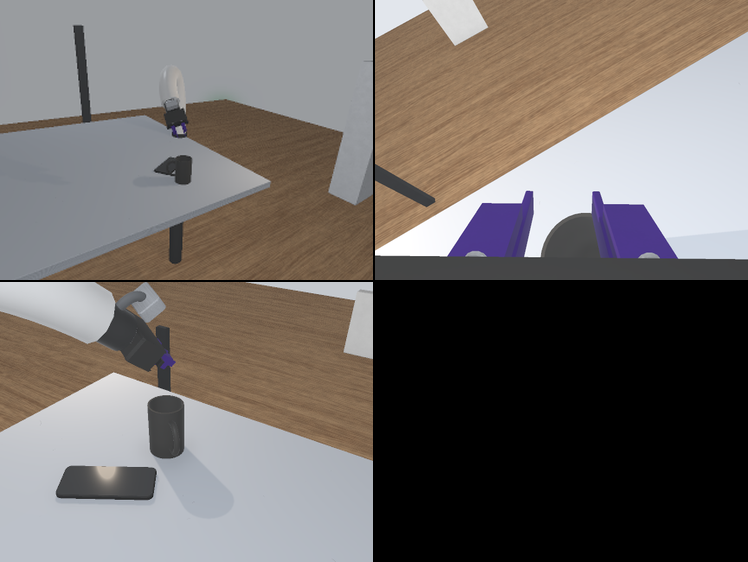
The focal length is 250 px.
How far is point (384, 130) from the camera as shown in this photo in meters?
2.249

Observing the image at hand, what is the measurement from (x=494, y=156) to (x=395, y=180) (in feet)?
1.841

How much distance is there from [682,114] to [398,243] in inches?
16.84

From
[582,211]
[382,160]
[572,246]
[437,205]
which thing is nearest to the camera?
[572,246]

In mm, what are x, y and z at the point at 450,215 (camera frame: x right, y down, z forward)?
(-157, 106, 354)

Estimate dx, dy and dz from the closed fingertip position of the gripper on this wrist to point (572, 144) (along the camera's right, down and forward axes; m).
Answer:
(0.015, -0.020, 0.255)

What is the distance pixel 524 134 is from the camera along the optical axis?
170.7 cm

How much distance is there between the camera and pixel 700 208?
263mm

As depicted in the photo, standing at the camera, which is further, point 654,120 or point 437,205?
point 437,205

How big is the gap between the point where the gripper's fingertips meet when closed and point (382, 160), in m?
2.380

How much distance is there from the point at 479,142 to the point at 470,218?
1.524 metres

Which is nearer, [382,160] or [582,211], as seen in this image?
[582,211]

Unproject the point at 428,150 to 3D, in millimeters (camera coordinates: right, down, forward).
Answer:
(-1009, 77, 1912)

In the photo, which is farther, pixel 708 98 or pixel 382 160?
pixel 382 160

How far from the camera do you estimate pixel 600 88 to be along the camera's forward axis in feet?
5.717

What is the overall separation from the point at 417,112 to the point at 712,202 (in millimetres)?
2483

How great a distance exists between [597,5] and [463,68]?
1.414 meters

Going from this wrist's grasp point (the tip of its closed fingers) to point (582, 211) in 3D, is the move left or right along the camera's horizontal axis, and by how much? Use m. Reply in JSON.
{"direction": "right", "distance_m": 0.025}

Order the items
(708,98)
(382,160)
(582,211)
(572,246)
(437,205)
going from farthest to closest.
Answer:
1. (382,160)
2. (437,205)
3. (708,98)
4. (582,211)
5. (572,246)

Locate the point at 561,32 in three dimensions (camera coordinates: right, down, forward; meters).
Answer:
(0.003, -0.992, 2.315)

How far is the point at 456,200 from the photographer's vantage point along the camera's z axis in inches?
61.14

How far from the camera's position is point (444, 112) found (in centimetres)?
213.0

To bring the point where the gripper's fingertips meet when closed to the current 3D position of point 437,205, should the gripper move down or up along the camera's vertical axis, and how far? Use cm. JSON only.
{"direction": "down", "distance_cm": 38.0}

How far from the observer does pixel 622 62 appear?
182.6cm

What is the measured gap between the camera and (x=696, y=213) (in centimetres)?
26.2

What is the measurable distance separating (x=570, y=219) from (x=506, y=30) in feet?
9.180

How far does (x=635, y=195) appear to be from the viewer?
292 millimetres
